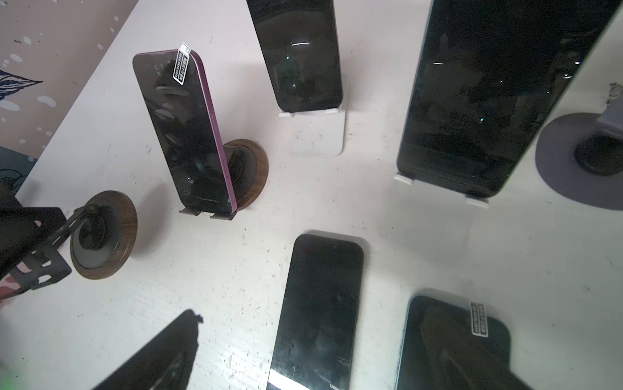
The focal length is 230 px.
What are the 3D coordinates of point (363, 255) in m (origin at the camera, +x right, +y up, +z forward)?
(0.050, -0.053, 0.219)

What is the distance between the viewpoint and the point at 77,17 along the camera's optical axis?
1.630ft

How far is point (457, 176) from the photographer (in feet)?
0.545

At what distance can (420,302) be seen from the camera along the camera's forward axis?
0.195 m

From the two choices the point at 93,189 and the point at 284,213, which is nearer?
the point at 284,213

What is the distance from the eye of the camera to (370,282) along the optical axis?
21.8 centimetres

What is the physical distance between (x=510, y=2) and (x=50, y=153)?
26.99 inches

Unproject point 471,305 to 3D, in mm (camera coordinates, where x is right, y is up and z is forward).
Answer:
(126, -81, 183)

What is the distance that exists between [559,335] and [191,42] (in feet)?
1.967

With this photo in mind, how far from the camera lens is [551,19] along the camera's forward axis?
0.100m

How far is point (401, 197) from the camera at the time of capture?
0.750ft

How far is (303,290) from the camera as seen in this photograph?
0.741 ft

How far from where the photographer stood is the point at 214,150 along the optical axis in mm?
214

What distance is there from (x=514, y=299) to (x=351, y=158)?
18.1cm

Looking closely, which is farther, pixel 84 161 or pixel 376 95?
pixel 84 161

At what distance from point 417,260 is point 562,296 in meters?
0.102

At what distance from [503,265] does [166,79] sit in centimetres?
32.0

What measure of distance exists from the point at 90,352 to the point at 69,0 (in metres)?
0.644

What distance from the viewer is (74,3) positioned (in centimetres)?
48.8

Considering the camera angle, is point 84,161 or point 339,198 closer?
point 339,198

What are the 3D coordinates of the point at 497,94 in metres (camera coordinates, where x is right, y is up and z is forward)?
(0.103, 0.052, 0.126)

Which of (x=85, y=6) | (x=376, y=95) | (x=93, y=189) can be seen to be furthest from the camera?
(x=85, y=6)

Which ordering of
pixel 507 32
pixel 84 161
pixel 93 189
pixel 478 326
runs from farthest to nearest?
pixel 84 161 > pixel 93 189 > pixel 478 326 > pixel 507 32
